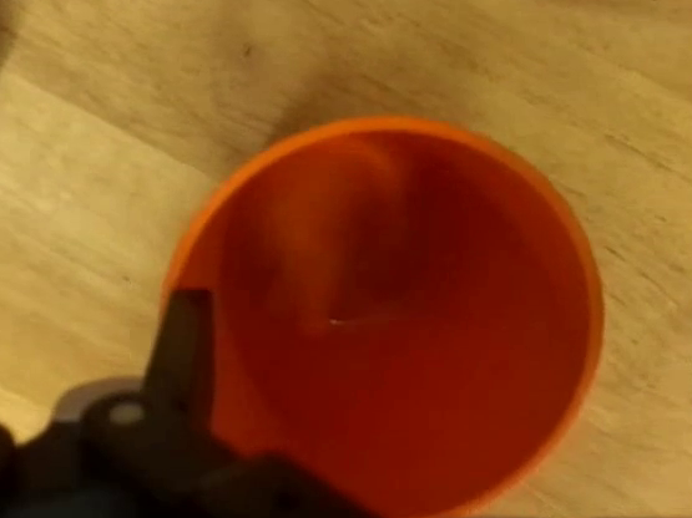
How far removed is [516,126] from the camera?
24.3 cm

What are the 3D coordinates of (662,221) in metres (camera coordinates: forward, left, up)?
(0.254, -0.086, 0.011)

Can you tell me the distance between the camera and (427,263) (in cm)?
23.9

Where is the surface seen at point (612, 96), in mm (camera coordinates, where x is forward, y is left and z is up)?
(244, -70, 43)

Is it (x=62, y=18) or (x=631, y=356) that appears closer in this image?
(x=62, y=18)

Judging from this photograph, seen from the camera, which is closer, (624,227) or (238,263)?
(238,263)

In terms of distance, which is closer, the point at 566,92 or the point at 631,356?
the point at 566,92

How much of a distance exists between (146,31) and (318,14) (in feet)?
0.143

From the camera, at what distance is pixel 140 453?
0.106 m

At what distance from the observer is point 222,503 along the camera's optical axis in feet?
0.297

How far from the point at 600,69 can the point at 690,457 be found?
116mm

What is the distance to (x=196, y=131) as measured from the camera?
0.765 ft

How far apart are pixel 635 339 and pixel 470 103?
8.2 centimetres

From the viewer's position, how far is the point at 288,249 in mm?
236

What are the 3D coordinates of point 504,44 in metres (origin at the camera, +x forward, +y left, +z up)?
(0.237, -0.041, 0.056)

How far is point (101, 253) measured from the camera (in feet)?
0.780

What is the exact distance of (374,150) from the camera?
23.0cm

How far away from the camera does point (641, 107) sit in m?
0.246

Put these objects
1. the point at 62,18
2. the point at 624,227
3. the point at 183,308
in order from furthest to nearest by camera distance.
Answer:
the point at 624,227 → the point at 62,18 → the point at 183,308

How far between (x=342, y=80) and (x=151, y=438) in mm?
145

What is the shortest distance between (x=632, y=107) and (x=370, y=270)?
0.082 metres

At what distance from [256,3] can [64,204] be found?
0.072 m

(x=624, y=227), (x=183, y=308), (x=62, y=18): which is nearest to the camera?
(x=183, y=308)
